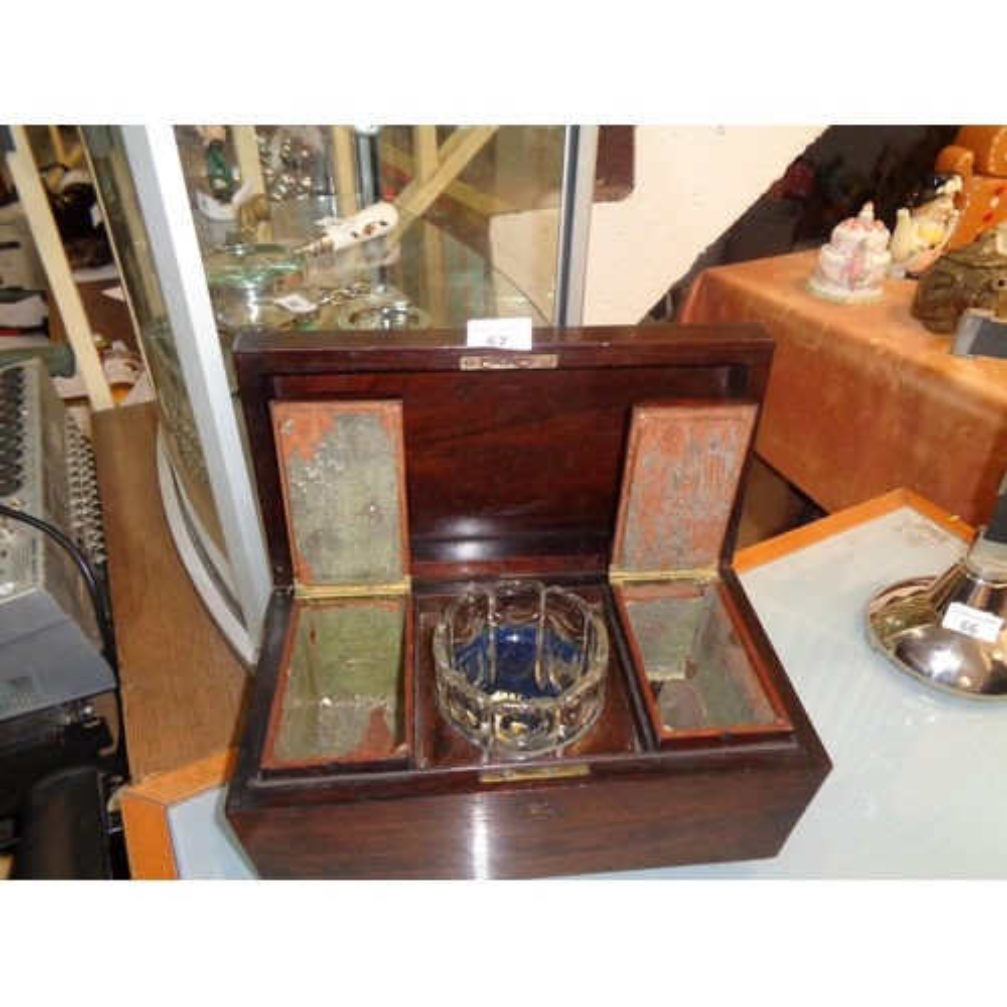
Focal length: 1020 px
Tell me the distance from the viewpoint to the glass display cabinet at (311, 274). Measure in mm.
=> about 868 millimeters
The sarcophagus shaped wooden box at (510, 611) from the glass display cabinet at (311, 274), distance in mm?
=> about 395 millimeters
By how much does the camera's distance to the ceramic figurine at (925, 226) exceed its distance to the sarcophagus shaped wooden box at (510, 611) in mm?
=> about 429 millimeters
What's the z-distance of the open lid of box at (500, 429) from the camera in mm?
=> about 606 millimeters
How far would I have to move to get from the ceramic figurine at (925, 226) to the auction lot tag at (500, 333) in a straight line in mm?
=> about 692 millimeters
Tell me the distance from the viewpoint to the point at (224, 852). Measure in mm.
=> about 582 millimeters
So is the auction lot tag at (500, 333) further from the camera than 270 millimeters, would you say? Reply YES or NO.
=> YES
What's the depth to the point at (699, 425) in mm?
=> about 586 millimeters
